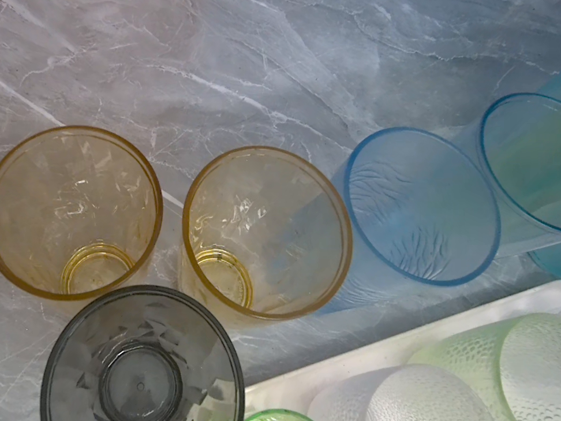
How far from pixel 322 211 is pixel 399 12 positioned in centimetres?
37.3

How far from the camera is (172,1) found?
0.410 meters

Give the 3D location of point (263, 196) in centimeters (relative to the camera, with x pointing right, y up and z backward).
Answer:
(-1.2, 0.7, -22.9)

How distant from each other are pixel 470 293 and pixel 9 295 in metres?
0.388

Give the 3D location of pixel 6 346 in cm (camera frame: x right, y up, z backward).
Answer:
(-19.9, -9.4, -24.0)

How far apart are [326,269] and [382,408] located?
0.249 ft

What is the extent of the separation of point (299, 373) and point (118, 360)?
181 millimetres

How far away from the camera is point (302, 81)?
1.393 ft

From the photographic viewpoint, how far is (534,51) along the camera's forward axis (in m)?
0.545

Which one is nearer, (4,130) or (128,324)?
(128,324)

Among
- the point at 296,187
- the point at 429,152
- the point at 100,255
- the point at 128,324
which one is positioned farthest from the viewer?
the point at 100,255

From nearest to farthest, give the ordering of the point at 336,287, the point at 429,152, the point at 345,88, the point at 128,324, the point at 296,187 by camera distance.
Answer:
the point at 128,324
the point at 336,287
the point at 296,187
the point at 429,152
the point at 345,88

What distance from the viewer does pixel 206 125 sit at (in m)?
0.368

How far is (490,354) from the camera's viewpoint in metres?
0.259

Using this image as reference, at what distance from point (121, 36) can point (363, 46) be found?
25.9 cm

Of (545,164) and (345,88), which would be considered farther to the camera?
(345,88)

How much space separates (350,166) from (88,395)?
0.163 metres

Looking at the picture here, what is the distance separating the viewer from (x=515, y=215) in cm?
24.5

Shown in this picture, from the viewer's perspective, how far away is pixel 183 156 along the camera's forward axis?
0.347 meters

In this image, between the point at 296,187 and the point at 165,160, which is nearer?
the point at 296,187

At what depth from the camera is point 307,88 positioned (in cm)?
42.3

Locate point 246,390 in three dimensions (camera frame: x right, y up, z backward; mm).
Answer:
(-26, -122, -280)

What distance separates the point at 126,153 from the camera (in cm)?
18.5
